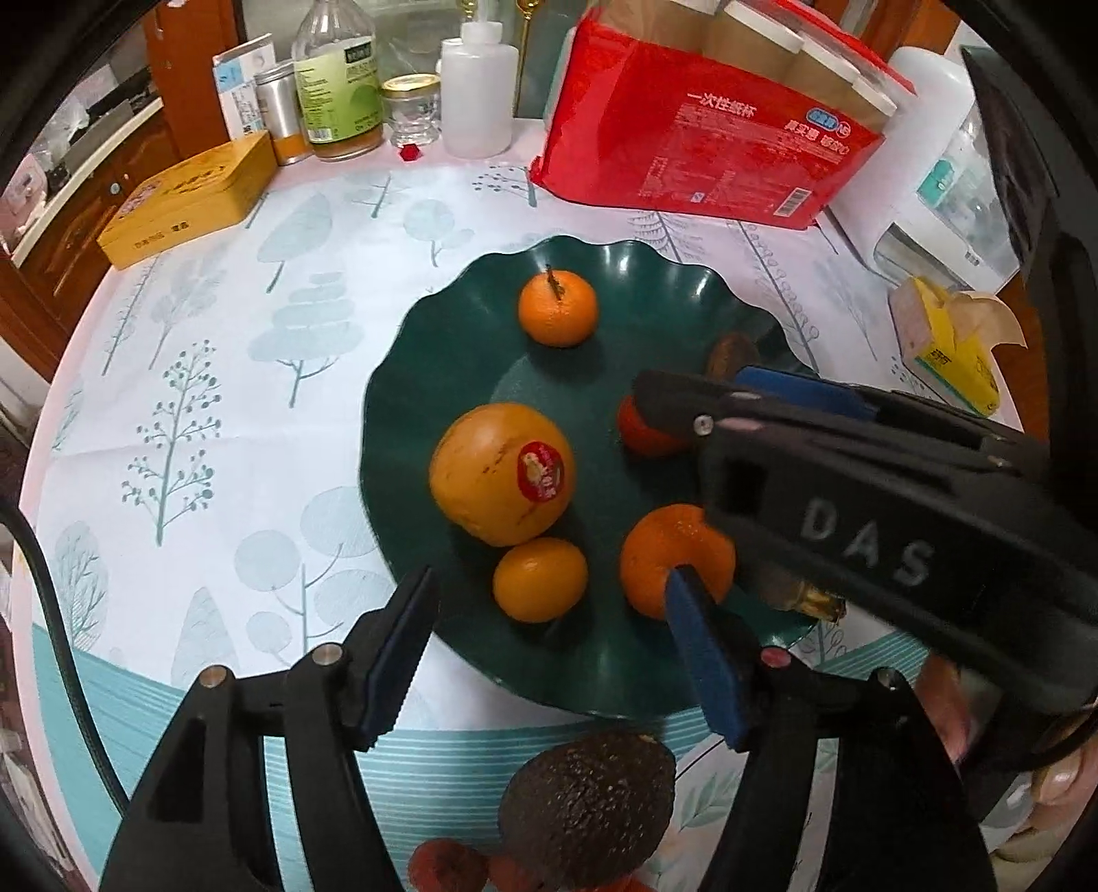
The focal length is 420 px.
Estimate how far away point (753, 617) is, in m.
0.164
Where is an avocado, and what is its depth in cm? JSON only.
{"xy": [591, 803], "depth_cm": 9.9}
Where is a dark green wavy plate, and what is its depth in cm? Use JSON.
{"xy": [440, 357], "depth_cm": 18.9}
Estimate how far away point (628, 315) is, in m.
0.223
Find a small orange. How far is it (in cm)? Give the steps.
Pixel: (541, 580)
Edge pixels: (493, 596), (587, 565)
Span in the image = √((587 - 493)² + (596 - 565)²) = 99 px
Real span ≈ 3.6 cm
Depth = focal length · real span / span in the image = 420 · 3.6 / 99 = 15.3 cm
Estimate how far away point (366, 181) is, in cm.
26.3
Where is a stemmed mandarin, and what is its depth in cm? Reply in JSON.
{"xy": [558, 306], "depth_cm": 18.7}
